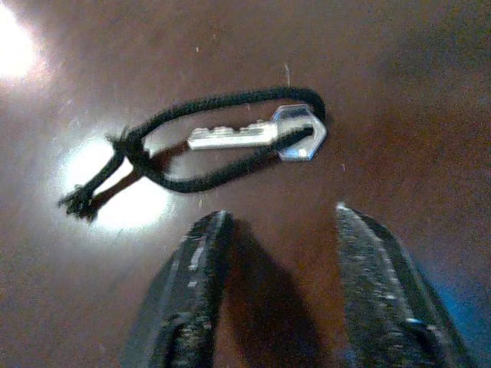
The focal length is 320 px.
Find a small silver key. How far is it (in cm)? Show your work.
Pixel: (290, 116)
Endpoints: (192, 132), (326, 132)
Span in the image = 326 - 192 = 134 px
Real span ~ 5.9 cm
Distance = focal length * real span / span in the image = 320 * 5.9 / 134 = 14.1 cm
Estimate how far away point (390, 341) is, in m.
0.066
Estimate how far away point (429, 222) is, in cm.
11.5
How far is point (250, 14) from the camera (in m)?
0.156
